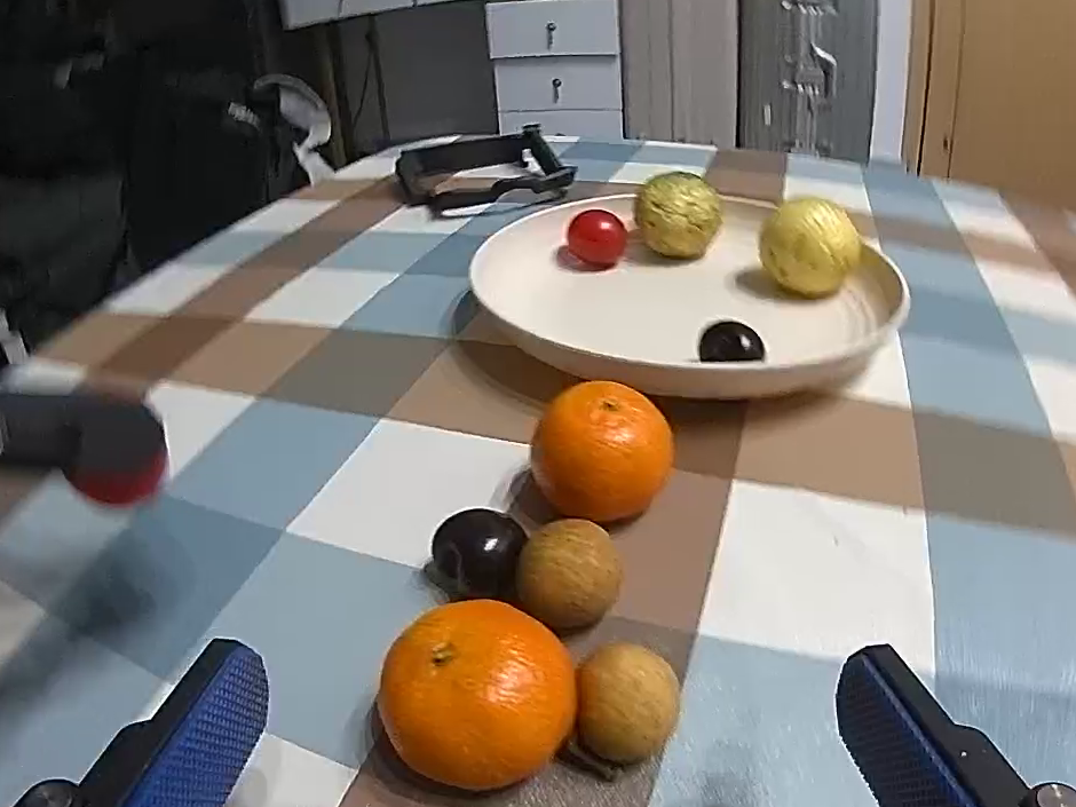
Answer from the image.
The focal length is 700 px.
Kindly provide the distance between the brown fruit at (571, 569) and the small red tomato at (596, 234). Answer: Best guess: 23.4 centimetres.
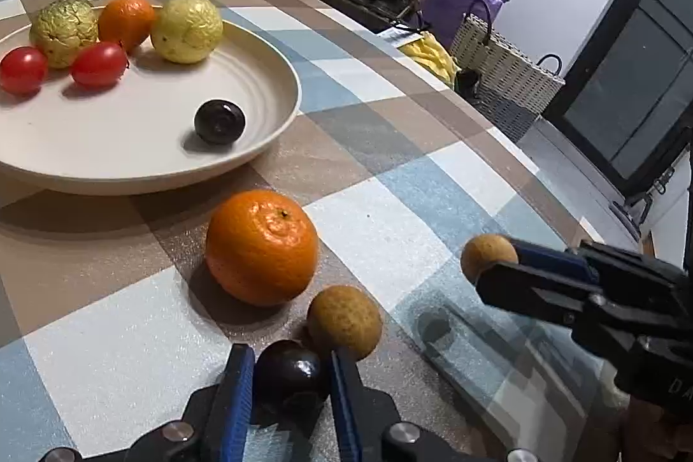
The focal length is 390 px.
Kindly provide the distance between the orange at (261, 254) and the cream plate at (127, 139). Answer: Best guess: 12.3 centimetres.
